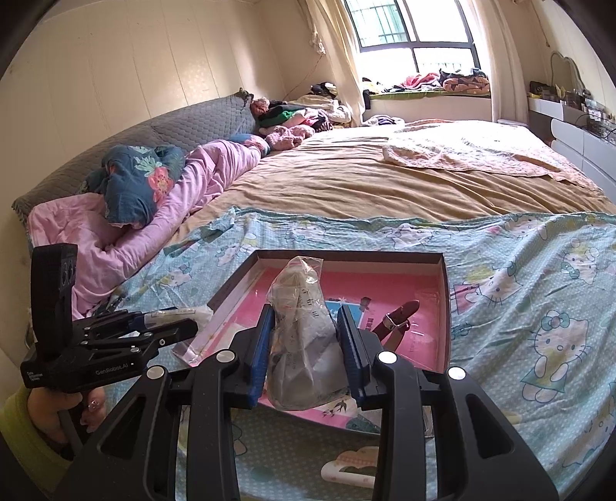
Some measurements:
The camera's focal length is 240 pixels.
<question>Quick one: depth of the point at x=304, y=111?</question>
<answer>That's 1.787 m.</answer>
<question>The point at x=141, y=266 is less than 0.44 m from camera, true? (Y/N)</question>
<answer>N</answer>
